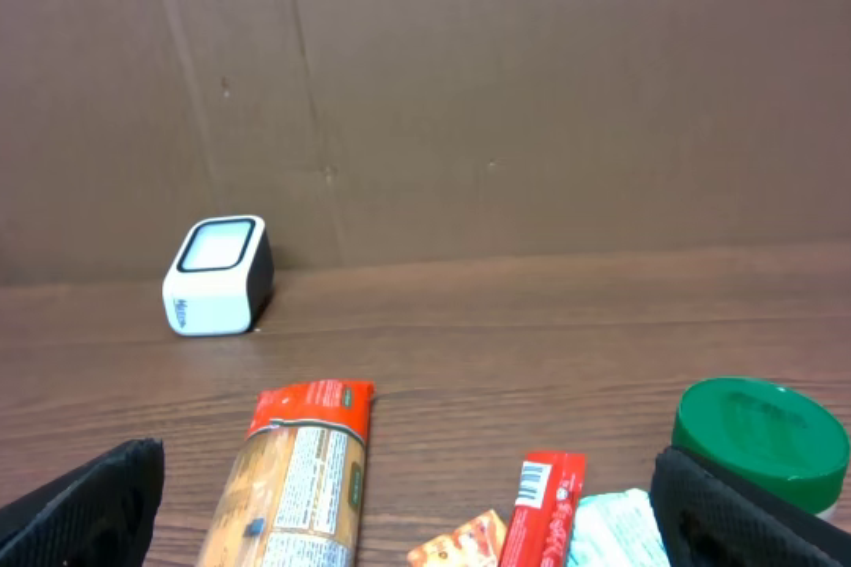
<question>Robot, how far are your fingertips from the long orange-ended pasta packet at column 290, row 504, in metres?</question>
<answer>0.211 m</answer>
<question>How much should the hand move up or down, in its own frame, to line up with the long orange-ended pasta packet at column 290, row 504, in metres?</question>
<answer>Down: 0.153 m</answer>
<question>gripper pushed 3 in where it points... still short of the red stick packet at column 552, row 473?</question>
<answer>Yes</answer>
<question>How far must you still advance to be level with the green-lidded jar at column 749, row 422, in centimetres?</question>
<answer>11.1 cm</answer>
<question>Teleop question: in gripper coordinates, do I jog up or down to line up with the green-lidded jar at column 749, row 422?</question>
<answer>Down</answer>
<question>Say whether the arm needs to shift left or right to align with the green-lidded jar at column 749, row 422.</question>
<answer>Right</answer>
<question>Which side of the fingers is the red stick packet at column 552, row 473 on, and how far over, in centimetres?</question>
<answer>Right: 7.6 cm</answer>
